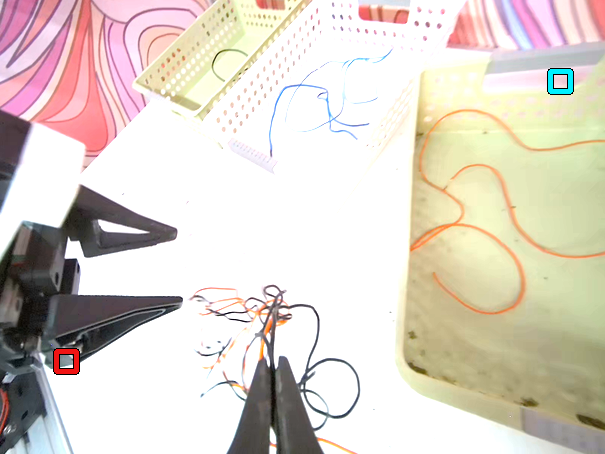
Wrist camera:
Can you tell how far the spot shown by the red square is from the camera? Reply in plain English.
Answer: Somewhere near 0.143 meters.
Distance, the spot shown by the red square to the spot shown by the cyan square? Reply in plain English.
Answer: Roughly 0.466 meters.
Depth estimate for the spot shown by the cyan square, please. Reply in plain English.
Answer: Maybe 0.279 meters.
